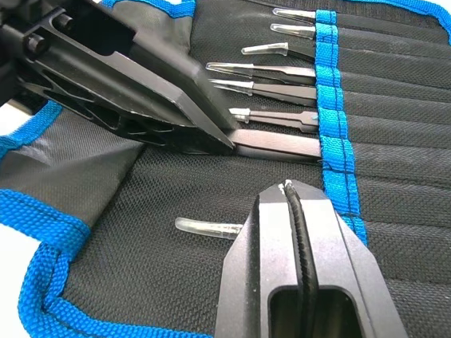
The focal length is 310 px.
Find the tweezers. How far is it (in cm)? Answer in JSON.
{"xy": [304, 121], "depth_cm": 13.3}
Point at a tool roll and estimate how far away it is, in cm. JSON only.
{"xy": [121, 286], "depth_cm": 9.4}
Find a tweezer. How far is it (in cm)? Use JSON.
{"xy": [293, 75], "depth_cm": 16.7}
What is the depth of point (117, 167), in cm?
12.1
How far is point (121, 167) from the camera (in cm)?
12.2
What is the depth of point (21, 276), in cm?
10.5
